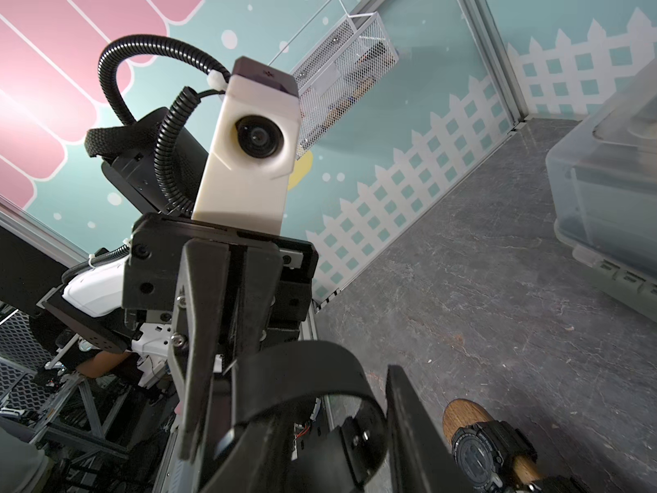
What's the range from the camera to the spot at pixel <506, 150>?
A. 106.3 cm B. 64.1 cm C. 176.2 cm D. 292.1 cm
B. 64.1 cm

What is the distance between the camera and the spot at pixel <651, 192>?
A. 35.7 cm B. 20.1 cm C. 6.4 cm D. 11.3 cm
B. 20.1 cm

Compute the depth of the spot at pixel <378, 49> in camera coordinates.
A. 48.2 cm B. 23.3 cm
A. 48.2 cm

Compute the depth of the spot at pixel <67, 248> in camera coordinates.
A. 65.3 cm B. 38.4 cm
A. 65.3 cm

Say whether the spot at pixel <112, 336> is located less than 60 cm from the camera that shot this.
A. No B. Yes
B. Yes

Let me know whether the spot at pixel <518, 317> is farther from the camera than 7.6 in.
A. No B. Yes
B. Yes

